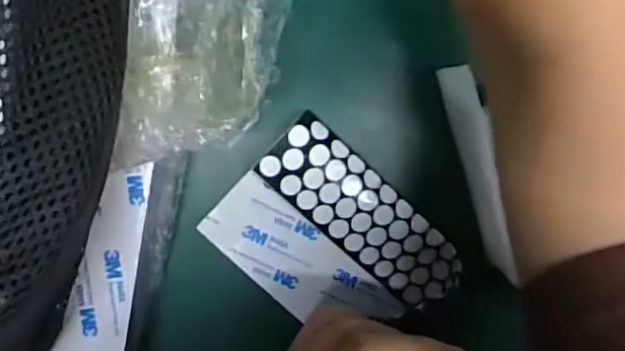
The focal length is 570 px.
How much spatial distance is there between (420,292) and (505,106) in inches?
5.26

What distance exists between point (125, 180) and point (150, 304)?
78mm

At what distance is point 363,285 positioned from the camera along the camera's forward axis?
0.294 metres

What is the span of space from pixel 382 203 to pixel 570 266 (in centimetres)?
11.7

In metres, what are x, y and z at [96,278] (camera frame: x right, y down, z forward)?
(-0.094, 0.045, 0.248)

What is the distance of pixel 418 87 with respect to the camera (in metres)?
0.285

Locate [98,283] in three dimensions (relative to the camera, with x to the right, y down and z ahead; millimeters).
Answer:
(-93, 47, 248)

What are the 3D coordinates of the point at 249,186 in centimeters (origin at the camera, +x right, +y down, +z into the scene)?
(-3.1, 0.6, 28.1)

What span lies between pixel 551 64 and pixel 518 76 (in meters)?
0.011

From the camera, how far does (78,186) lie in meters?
0.190

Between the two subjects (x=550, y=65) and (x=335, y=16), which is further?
(x=335, y=16)

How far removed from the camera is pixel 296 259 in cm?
29.0

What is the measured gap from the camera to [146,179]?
24.4cm

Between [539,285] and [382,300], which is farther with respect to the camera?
[382,300]

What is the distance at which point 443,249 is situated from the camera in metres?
0.284

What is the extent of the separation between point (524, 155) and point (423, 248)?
110 mm

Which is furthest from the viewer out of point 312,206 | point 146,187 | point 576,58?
point 312,206

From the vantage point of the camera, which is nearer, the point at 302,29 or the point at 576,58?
the point at 576,58

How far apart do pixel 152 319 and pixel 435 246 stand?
5.82 inches

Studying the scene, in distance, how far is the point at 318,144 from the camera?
27.0 centimetres

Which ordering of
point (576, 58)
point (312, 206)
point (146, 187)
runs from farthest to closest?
point (312, 206) → point (146, 187) → point (576, 58)

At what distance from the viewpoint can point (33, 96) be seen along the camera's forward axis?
0.591ft

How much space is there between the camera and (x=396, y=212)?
0.907 feet
